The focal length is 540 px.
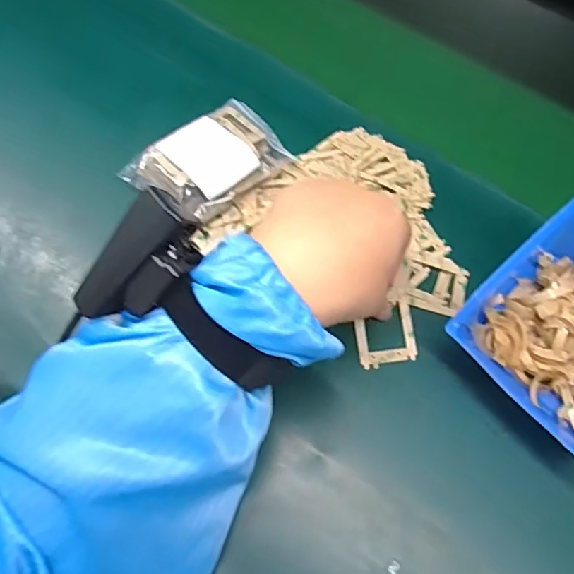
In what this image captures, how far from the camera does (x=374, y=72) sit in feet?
2.572

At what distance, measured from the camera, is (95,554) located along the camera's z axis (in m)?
0.268

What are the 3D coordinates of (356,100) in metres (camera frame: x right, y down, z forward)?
(0.108, -0.290, 0.809)

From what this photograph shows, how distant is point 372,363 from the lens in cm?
36.7

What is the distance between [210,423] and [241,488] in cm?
7.5

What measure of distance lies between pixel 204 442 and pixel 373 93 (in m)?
0.672

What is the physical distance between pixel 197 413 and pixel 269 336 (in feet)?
0.164

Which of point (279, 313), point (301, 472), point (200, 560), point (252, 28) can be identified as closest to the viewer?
point (279, 313)

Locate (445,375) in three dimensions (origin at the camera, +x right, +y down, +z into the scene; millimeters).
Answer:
(109, 60, 364)

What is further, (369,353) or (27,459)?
(369,353)

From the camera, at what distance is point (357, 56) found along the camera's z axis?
2.549 ft

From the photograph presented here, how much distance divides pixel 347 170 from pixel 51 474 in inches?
11.33

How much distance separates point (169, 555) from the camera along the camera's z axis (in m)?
0.288

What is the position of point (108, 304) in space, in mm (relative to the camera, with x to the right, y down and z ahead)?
(-87, 8, 275)

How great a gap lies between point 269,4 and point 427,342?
1.887ft

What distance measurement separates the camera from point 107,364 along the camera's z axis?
26.5 centimetres

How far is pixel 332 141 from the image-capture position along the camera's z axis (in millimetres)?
444

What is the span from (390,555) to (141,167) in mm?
314

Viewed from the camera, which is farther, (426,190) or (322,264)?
(426,190)

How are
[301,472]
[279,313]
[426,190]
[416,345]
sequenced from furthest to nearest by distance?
[426,190], [416,345], [301,472], [279,313]

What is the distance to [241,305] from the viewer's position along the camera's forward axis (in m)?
0.251

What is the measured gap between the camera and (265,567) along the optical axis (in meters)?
0.328

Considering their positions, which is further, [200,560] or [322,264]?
[200,560]
